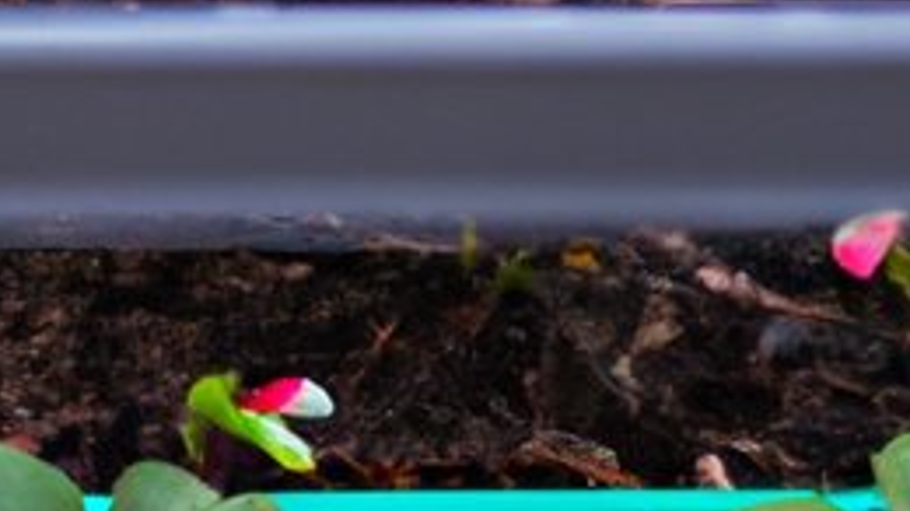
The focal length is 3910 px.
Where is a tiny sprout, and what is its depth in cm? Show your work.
Pixel: (253, 418)
Edges: (187, 411), (330, 414)
Size in pixels = √((330 - 187)² + (414 - 411)²) = 143 px
Actual size ≈ 2.2 cm
Depth = focal length × actual size / size in pixels = 3910 × 2.2 / 143 = 60.2 cm
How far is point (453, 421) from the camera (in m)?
0.67
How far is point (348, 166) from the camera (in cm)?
35.5
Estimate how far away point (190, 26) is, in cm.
35.5
